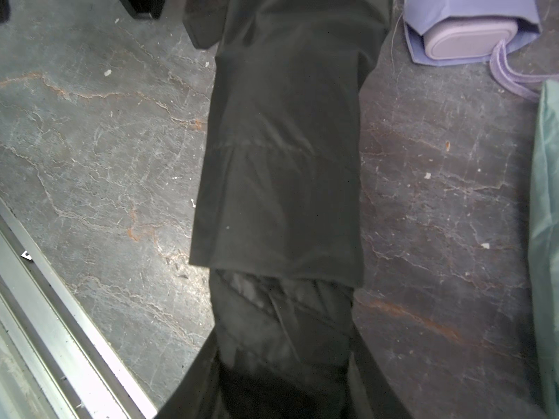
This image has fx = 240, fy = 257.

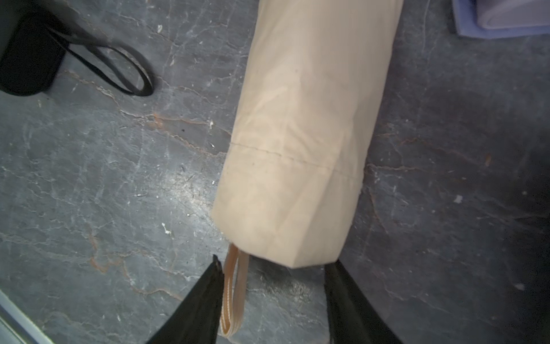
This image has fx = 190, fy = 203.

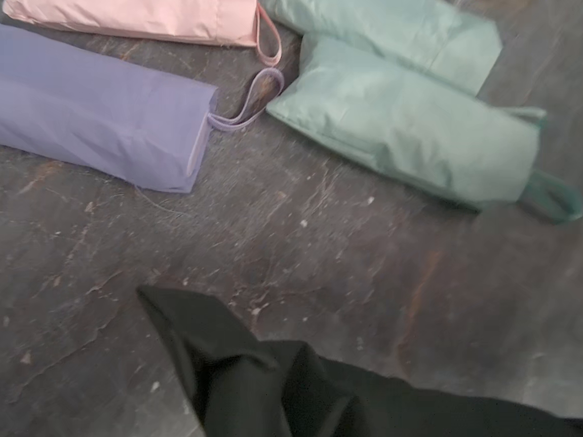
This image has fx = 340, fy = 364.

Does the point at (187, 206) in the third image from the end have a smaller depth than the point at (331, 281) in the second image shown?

no

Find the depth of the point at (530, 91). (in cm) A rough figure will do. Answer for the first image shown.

roughly 16 centimeters

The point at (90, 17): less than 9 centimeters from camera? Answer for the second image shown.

no

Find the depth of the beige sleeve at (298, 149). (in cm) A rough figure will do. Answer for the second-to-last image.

roughly 7 centimeters

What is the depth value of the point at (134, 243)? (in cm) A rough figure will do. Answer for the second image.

roughly 13 centimeters

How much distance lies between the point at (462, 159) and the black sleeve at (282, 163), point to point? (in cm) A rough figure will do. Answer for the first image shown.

roughly 16 centimeters

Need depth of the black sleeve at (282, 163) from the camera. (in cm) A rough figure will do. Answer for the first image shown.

roughly 7 centimeters

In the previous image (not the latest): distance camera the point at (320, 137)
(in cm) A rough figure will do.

roughly 7 centimeters

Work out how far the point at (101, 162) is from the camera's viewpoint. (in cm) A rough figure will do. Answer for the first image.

roughly 21 centimeters

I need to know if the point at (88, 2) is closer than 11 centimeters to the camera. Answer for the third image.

no

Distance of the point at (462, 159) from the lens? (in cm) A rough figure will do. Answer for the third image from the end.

roughly 16 centimeters

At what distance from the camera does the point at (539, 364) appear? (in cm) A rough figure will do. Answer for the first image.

roughly 13 centimeters

